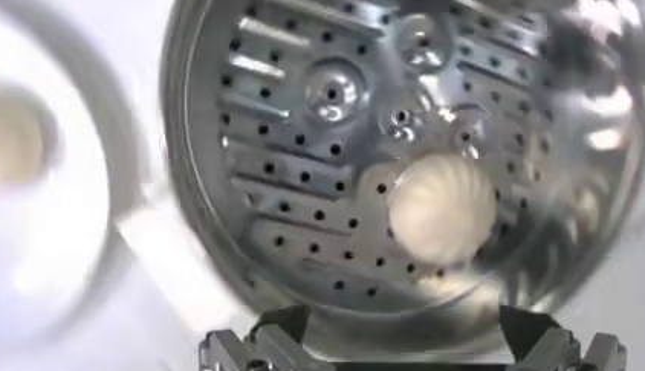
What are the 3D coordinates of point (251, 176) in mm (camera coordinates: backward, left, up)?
(-335, 45, 6)

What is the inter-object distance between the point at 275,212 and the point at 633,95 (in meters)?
0.25

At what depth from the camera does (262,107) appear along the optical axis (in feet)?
1.08

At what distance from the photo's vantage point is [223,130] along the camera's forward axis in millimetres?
328

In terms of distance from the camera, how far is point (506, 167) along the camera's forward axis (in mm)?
362

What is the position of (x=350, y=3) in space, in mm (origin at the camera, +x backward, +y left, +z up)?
(-328, -19, 118)

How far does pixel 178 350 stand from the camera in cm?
49.2

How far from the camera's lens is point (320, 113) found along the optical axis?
336 mm

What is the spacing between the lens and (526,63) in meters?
0.35

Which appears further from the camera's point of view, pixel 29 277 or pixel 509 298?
pixel 29 277

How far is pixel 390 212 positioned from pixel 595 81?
175 millimetres

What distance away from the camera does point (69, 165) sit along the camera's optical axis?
1.425ft

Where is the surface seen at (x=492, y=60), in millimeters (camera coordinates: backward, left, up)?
(-348, -122, 90)

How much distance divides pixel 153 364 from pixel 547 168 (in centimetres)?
39.8

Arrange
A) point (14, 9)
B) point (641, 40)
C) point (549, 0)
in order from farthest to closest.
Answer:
point (14, 9) → point (549, 0) → point (641, 40)

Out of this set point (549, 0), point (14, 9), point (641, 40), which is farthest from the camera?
point (14, 9)

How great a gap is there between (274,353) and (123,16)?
0.37 m

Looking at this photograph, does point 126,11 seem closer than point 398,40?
No

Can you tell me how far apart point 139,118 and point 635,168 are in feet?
1.29

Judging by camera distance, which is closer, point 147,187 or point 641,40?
point 641,40

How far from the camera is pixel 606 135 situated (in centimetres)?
32.7

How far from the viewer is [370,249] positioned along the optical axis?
355mm

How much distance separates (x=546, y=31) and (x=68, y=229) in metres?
0.41
